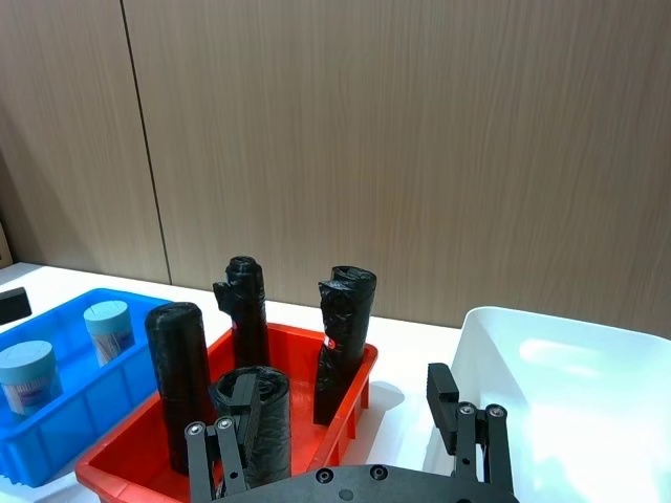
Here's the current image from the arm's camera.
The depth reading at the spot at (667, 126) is 0.458 m.
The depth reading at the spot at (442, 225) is 0.574 m.
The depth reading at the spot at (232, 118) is 0.610 m.
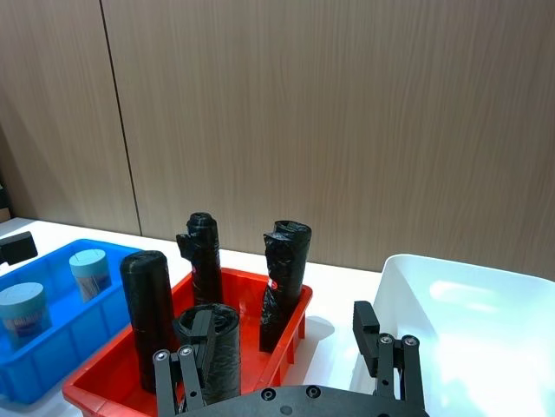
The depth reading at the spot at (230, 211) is 0.670 m.
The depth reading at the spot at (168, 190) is 0.695 m.
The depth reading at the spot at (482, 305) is 0.420 m.
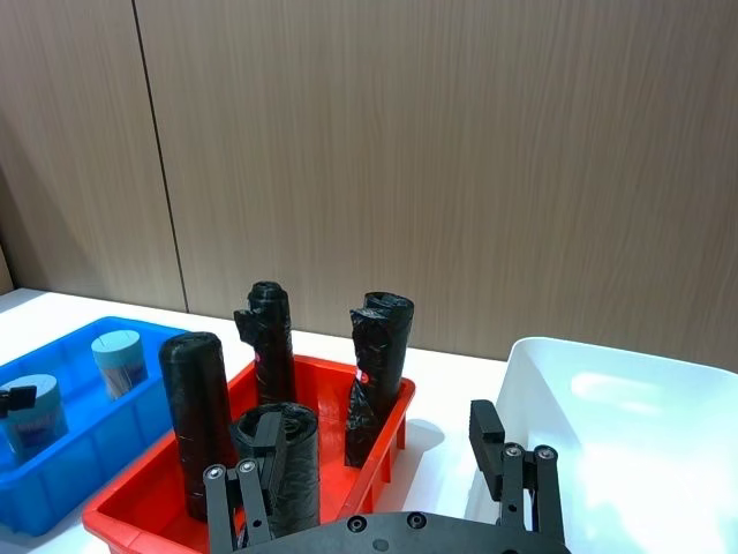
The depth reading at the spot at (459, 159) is 0.545 m.
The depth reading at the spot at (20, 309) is 0.766 m.
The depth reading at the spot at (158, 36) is 0.599 m.
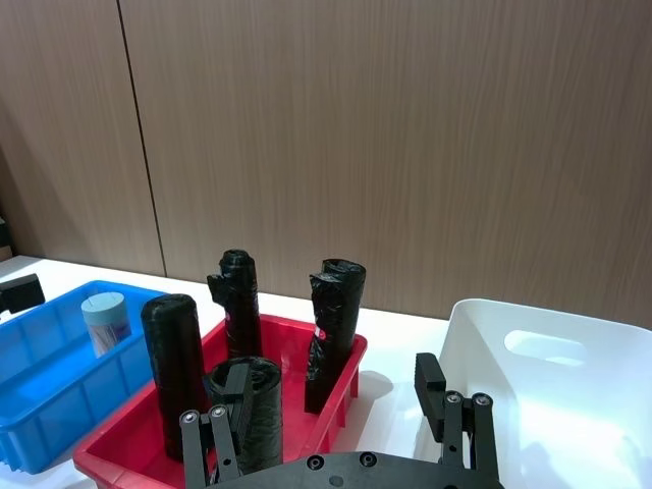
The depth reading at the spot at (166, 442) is 0.375 m.
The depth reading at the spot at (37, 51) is 0.659 m.
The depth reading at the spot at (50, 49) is 0.651 m.
